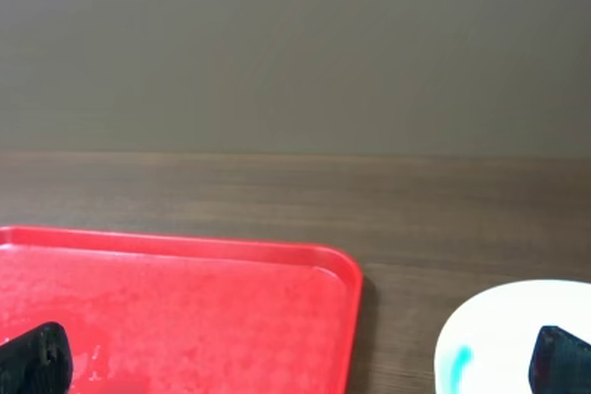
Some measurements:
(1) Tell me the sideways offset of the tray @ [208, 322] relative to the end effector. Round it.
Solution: Looks like 7cm to the left.
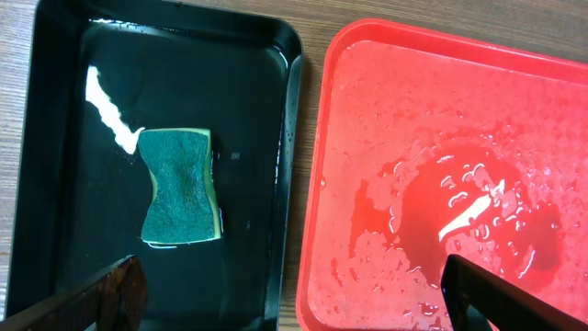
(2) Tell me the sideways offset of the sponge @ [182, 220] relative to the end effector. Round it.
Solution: Looks like 9cm to the left.
